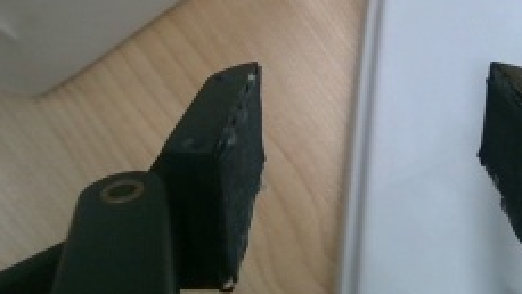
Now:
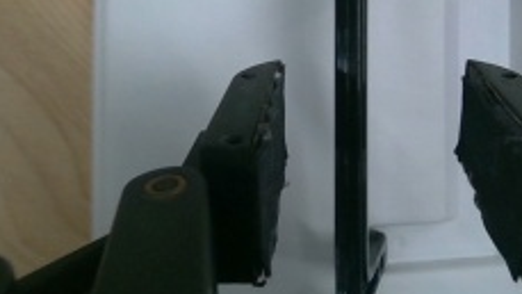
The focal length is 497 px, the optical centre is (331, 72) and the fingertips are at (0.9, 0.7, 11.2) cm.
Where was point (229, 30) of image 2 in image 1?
[456, 136]
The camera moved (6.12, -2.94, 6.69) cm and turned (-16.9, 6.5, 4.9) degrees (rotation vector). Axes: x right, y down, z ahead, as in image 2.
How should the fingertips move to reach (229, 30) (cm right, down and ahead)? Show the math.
In image 1: (456, 136)
Lens distortion: small
Corrected for the turn = (456, 136) rotated by (16.9, -6.5, -4.9) degrees = (397, -20)
Parallax in x = 397 − 229 = 168 px
Pixels from centre = 397 − 331 = 66 px
Depth = (focal length × move right − pixels from centre × move ahead) ÷ parallax = (497 × 6.12 − 66 × 6.69) ÷ 168 = (3041.64 − 441.54) ÷ 168 = 2600.1 ÷ 168 = 15.5 cm
Right of the camera = (x − centre x) × depth ÷ focal length = (229 − 331) × 15.5 ÷ 497 = -3.2 cm
Down from the camera = (y − centre y) × depth ÷ focal length = (30 − 72) × 15.5 ÷ 497 = -1.3 cm
Offset = (right, down, depth) − fingertips = (-3.2, -1.3, 15.5) − (0.9, 0.7, 11.2) = (-4.1, -2.0, 4.3) cm
Between the fingers? no
